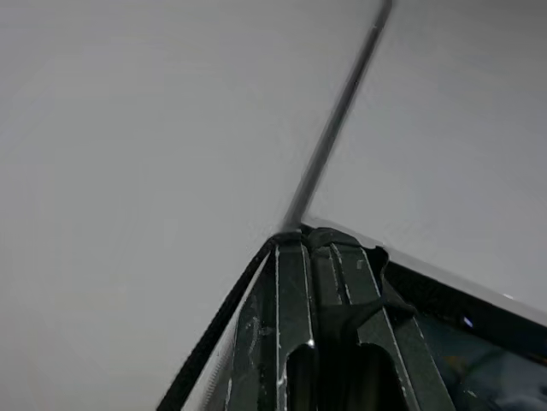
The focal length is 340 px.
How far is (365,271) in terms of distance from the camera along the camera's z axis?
7.4 cm

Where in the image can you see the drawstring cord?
(338,110)

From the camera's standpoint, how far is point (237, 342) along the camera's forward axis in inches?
2.52

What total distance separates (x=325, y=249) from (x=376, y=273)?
0.01 metres

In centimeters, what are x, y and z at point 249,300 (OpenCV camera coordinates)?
(-0.4, 2.0, 7.1)

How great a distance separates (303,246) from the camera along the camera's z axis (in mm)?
84

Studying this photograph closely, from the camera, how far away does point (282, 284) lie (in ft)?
0.23

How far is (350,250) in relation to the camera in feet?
0.26

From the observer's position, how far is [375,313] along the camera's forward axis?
0.208ft

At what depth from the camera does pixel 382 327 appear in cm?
6.1

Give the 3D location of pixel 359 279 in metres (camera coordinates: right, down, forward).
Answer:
(0.019, 0.016, 0.071)

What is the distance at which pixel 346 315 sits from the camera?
0.07 metres
